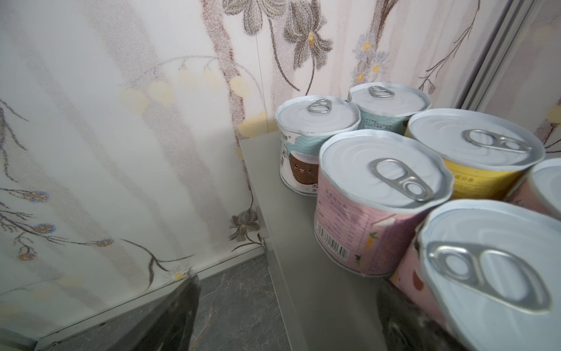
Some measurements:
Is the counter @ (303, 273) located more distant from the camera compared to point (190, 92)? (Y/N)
N
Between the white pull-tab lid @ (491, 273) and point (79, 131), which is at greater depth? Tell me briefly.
As for the white pull-tab lid @ (491, 273) and point (79, 131), the farther away is point (79, 131).
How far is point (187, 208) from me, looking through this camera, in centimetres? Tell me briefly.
From where the picture was taken, point (187, 208) is about 41.4cm away.
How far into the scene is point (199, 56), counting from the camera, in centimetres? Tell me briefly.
The camera is separated from point (199, 56) by 28.8cm.
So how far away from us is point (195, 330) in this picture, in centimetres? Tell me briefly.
Point (195, 330) has a depth from the camera of 40.8cm.
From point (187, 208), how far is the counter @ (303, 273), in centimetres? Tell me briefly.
Taking depth into account, point (187, 208) and the counter @ (303, 273) are 35.9cm apart.
